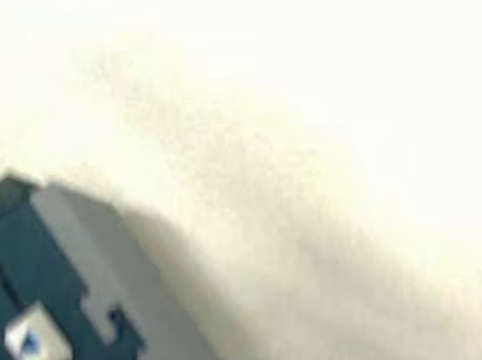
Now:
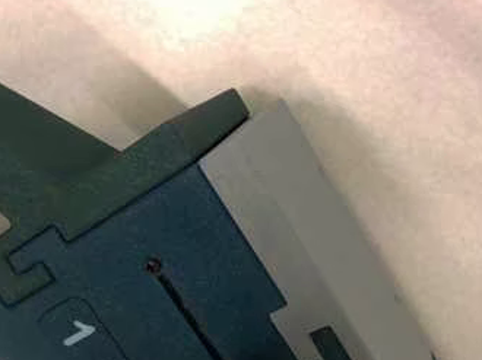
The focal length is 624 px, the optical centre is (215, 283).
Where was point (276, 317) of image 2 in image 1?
[83, 304]
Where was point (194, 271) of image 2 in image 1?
[26, 275]
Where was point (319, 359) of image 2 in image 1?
[114, 336]
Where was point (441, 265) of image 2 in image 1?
[245, 329]
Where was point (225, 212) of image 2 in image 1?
[46, 231]
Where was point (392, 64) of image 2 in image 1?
[190, 184]
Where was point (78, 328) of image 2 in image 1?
out of view
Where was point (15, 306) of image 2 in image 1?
out of view
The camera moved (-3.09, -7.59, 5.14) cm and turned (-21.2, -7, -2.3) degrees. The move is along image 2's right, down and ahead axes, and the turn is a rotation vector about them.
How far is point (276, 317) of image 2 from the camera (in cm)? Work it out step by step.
In image 1: (83, 304)
Lens distortion: small
With the camera's turn undone = (83, 304) rotated by (21.2, 7, 2.3) degrees = (160, 62)
Disparity in y = 62 - 317 = -255 px
Pixels from centre = 62 - 283 = -221 px
Depth = (focal length * move down - pixels from centre * move ahead) / disparity = (624 * (-7.59) - (-221) * 5.14) / (-255) = (-4736.16 - (-1135.94)) / (-255) = -3600.22 / (-255) = 14.1 cm
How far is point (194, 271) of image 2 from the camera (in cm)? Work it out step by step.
In image 1: (26, 275)
Lens distortion: small
With the camera's turn undone = (26, 275) rotated by (21.2, 7, 2.3) degrees = (101, 29)
Disparity in y = 29 - 271 = -242 px
Pixels from centre = 29 - 283 = -254 px
Depth = (focal length * move down - pixels from centre * move ahead) / disparity = (624 * (-7.59) - (-254) * 5.14) / (-242) = (-4736.16 - (-1305.56)) / (-242) = -3430.6 / (-242) = 14.2 cm
